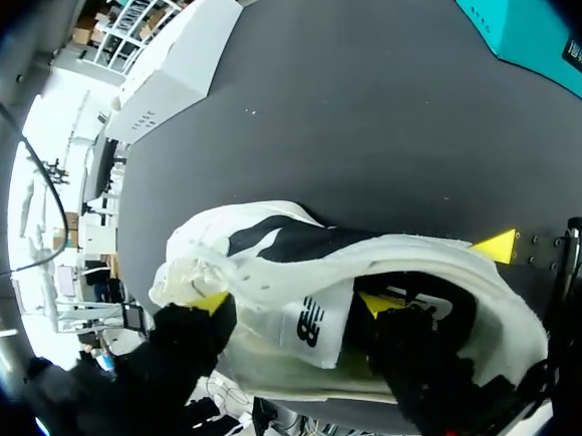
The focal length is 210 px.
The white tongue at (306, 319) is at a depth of 88 millimetres.
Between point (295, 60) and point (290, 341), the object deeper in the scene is point (295, 60).
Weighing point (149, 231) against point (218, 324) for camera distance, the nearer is point (218, 324).
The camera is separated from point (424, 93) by 135 millimetres.
